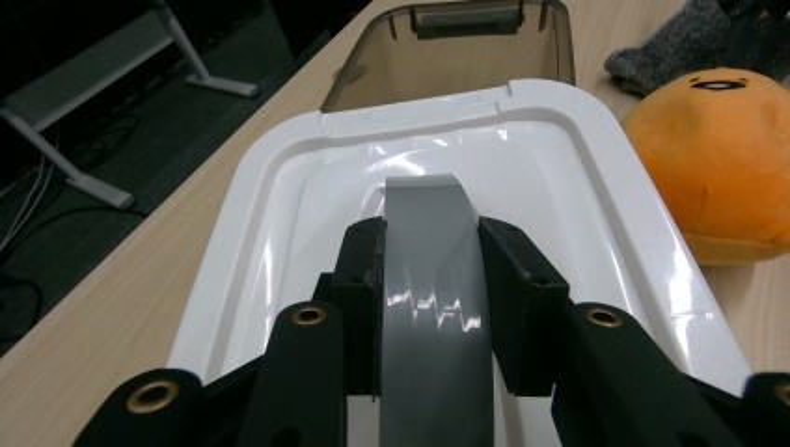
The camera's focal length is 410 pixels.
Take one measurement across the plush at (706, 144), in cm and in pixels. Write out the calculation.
Actual size ~ 13.0 cm
Opposite edges: (706, 71), (706, 263)
Size in the image = 263 - 71 = 192 px
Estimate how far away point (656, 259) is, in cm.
12.8
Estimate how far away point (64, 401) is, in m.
0.32
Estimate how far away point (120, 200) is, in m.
1.53
